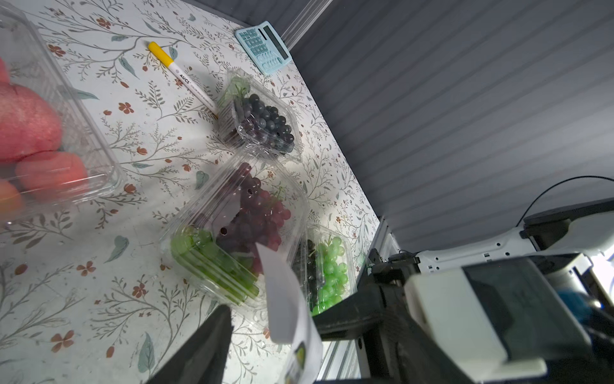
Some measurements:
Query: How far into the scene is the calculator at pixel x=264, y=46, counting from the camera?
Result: Estimated at 606 millimetres.
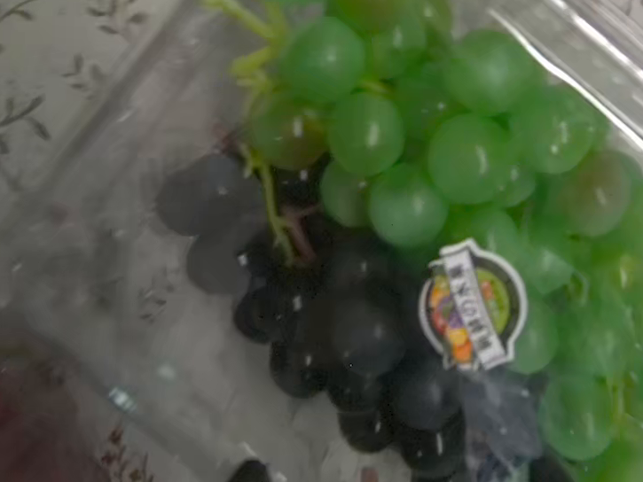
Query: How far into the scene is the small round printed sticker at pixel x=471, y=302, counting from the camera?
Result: Estimated at 121 millimetres.
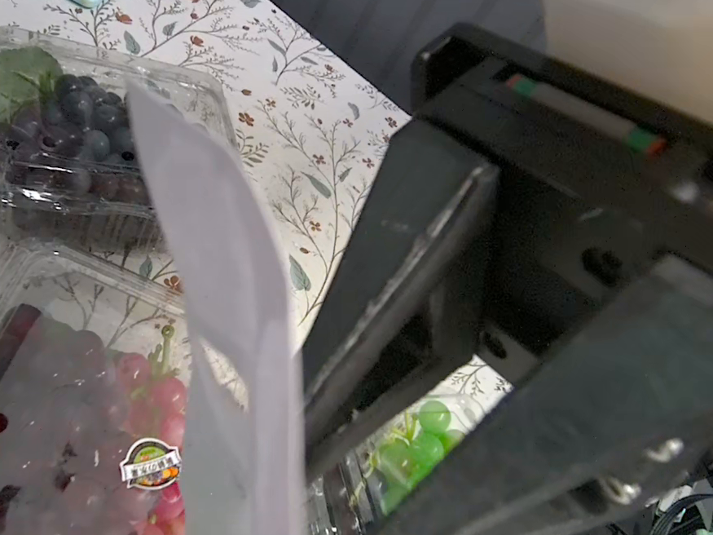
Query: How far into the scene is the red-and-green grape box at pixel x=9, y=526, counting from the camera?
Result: Estimated at 193 millimetres.
